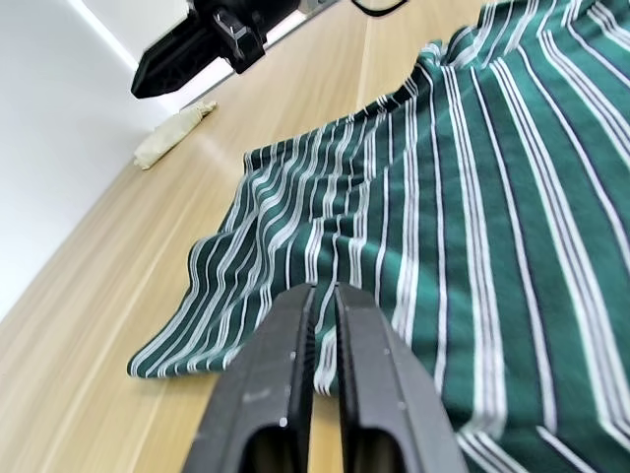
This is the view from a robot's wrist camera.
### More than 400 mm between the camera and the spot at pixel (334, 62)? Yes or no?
Yes

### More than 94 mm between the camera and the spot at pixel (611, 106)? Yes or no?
Yes

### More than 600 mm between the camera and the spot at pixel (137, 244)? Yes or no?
No

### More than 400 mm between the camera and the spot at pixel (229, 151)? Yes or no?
Yes

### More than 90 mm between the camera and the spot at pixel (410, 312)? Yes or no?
Yes

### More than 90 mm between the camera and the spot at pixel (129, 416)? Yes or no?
Yes

